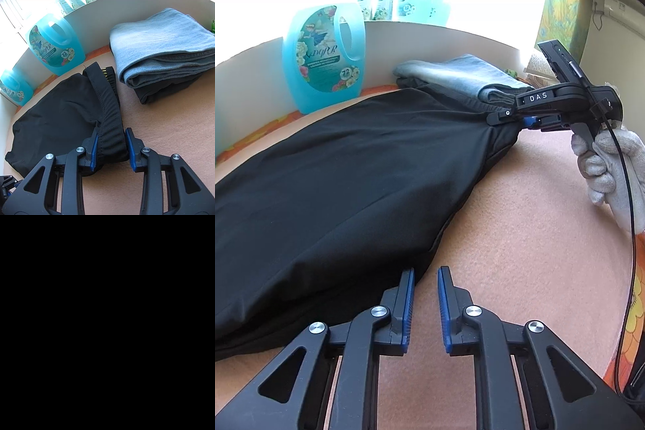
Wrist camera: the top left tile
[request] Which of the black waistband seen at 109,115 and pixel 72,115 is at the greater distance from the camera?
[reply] That's pixel 72,115.
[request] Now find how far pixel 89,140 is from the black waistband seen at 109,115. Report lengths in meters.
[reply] My estimate is 0.041 meters.
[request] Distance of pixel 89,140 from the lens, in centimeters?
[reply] That's 9.3 centimeters.
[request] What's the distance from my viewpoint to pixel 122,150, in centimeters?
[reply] The depth is 9.0 centimeters.
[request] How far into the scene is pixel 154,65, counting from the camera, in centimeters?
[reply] 10.2 centimeters from the camera.
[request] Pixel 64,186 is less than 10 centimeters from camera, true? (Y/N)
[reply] Y.
